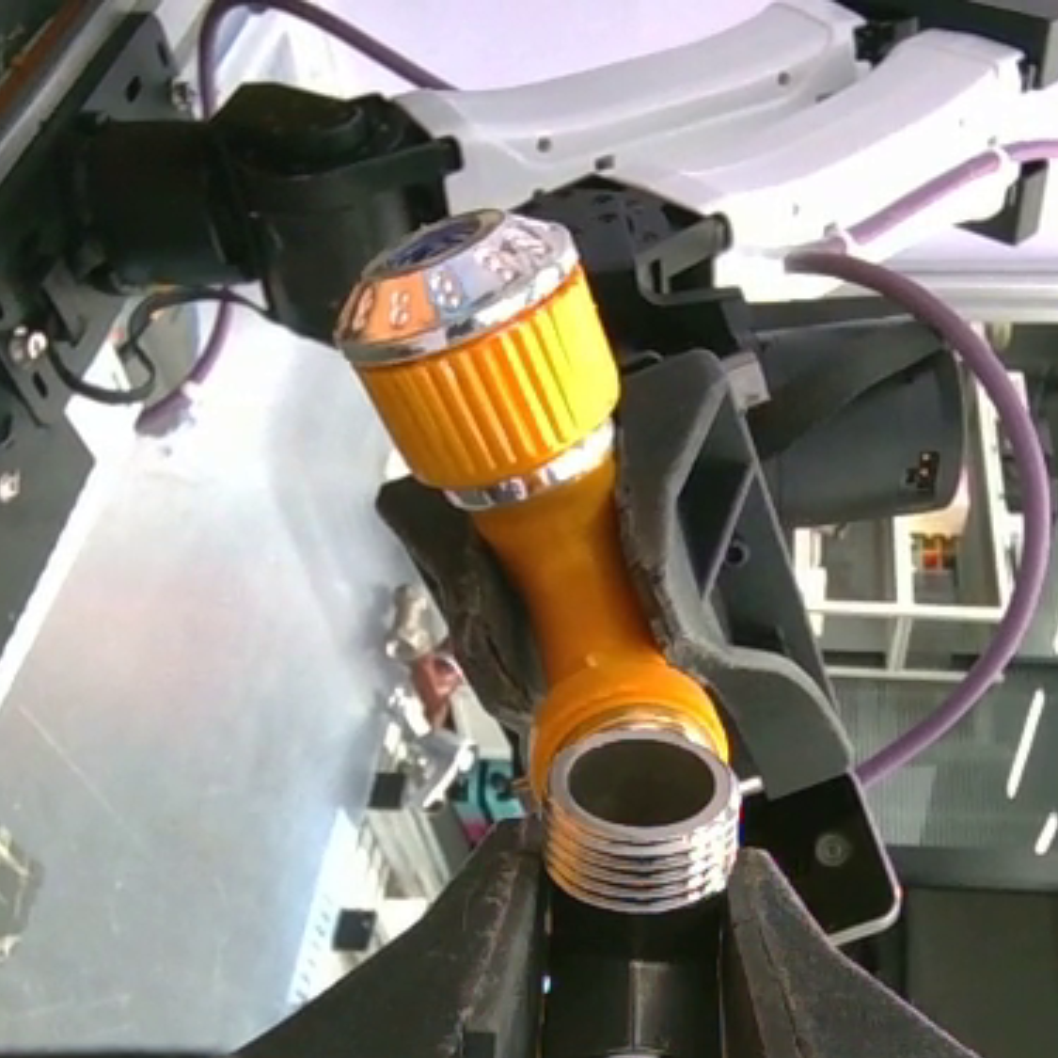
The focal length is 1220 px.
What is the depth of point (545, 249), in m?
0.174
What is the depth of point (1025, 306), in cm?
82.8
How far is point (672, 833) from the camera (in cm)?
12.0
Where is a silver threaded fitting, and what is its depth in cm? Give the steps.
Pixel: (641, 797)
Opposite edges: (548, 816), (737, 816)
Span in the image = 737 - 548 = 189 px
Actual span ≈ 2.0 cm
Distance from the camera = focal length * actual span / span in the image = 1220 * 2.0 / 189 = 12.9 cm
